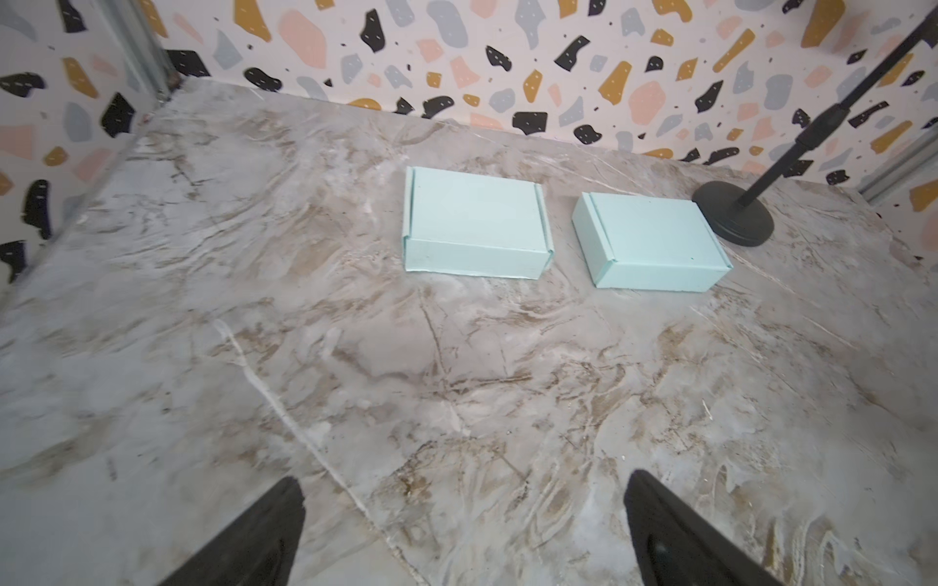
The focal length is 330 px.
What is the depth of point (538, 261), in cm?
35.0
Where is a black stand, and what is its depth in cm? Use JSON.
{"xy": [737, 216], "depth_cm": 47.0}
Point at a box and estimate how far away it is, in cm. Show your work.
Position in the image: (477, 228)
Opposite edges: (404, 218), (549, 229)
Apparent size = √((549 - 404)² + (229 - 218)²) = 145 px
Actual size ≈ 15.6 cm
Depth = focal length × actual size / apparent size = 330 × 15.6 / 145 = 35.5 cm
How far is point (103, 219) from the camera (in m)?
0.320
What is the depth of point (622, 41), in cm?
44.9
